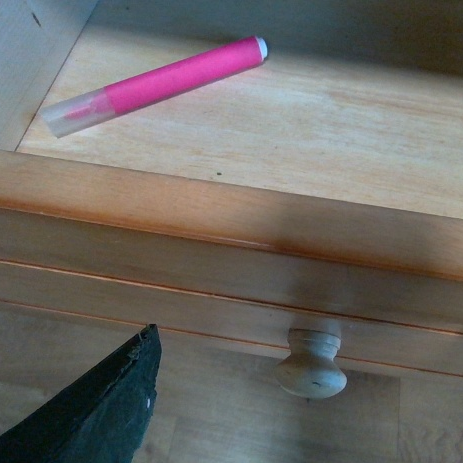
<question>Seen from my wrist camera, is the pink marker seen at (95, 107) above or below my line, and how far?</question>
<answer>For the arm to point straight at the pink marker seen at (95, 107), its up/down shift in the gripper's own frame is 3.0 centimeters up.</answer>
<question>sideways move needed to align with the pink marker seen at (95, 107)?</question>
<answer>With respect to the gripper tips, the lateral displacement of the pink marker seen at (95, 107) is 10.4 centimeters to the left.</answer>
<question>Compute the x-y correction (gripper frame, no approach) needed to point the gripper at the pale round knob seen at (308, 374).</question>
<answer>Aligning the claw with the pale round knob seen at (308, 374) in the end effector's frame takes 0.1 centimeters to the left and 1.9 centimeters down.</answer>
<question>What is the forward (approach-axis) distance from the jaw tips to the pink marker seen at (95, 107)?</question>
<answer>Counting only the direction the gripper points, the pink marker seen at (95, 107) is ahead of the jaw tips by 13.2 centimeters.</answer>
